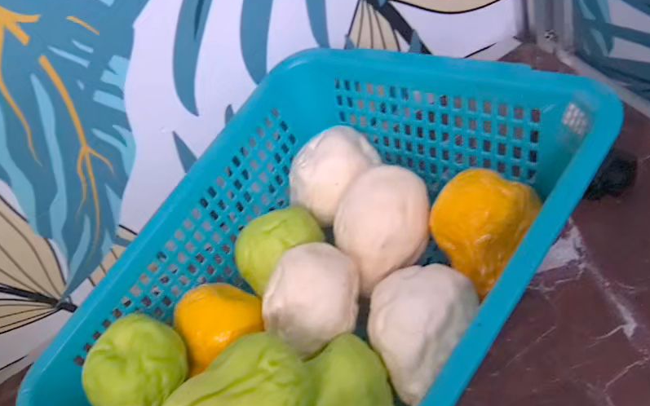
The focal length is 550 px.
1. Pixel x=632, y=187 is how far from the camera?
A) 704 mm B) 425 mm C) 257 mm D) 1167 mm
B
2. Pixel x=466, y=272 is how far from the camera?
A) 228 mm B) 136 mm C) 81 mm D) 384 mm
D
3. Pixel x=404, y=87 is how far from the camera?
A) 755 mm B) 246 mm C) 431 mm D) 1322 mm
C
